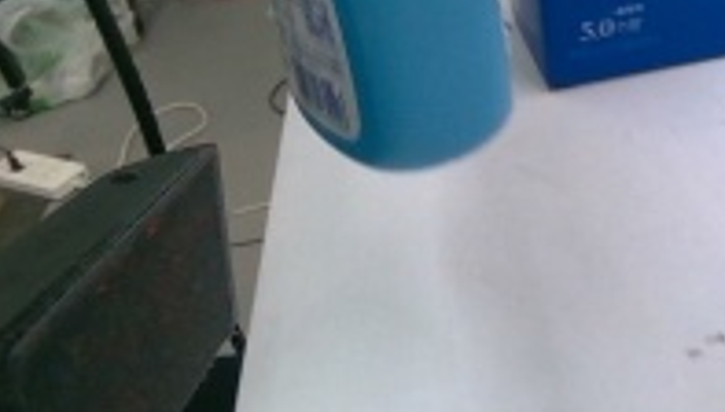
In this image, the depth of the white sheet at 667,314 is roughly 27.2 cm.
The 3D distance between the white sheet at 667,314 and the point at 388,395 comes to 10.0 cm.
The point at 123,20 sits 236.5 cm from the camera.
The range from the camera to the point at 75,104 is 218.1 cm.
The segment joining the point at 712,362 and the point at 123,20 has a length of 232.1 cm.
The distance from the camera to the point at 712,362 is 25.0 cm.
In the comparison between the point at 388,395 and the point at 414,281, the closer to the camera is the point at 388,395.
